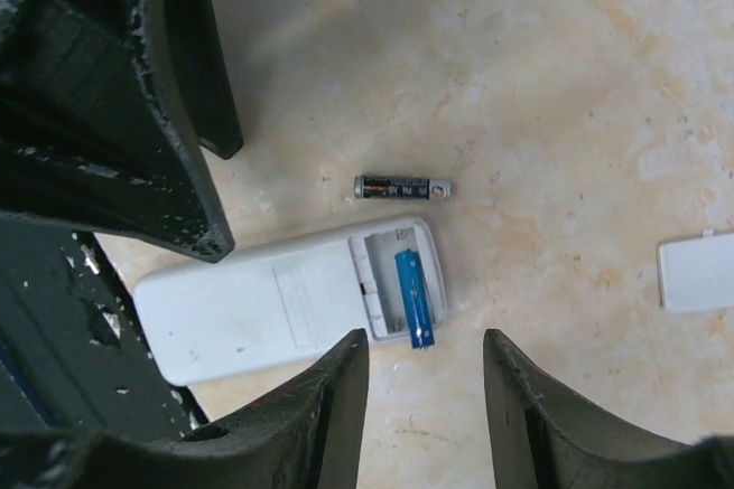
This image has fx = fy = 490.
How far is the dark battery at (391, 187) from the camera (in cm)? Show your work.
Real span ~ 4.1 cm
Endpoints: (354, 186), (450, 189)
Span in the image = sqrt((450 - 354)**2 + (189 - 186)**2) = 96 px
Depth = focal length * real span / span in the image = 490 * 4.1 / 96 = 20.9 cm
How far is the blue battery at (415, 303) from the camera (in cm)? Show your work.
Real span ~ 4.2 cm
Endpoints: (406, 251), (424, 347)
Span in the image = sqrt((424 - 406)**2 + (347 - 251)**2) = 98 px
Depth = focal length * real span / span in the image = 490 * 4.2 / 98 = 21.0 cm
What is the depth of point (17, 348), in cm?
22.8
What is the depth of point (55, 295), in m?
0.223
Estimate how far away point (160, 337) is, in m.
0.212
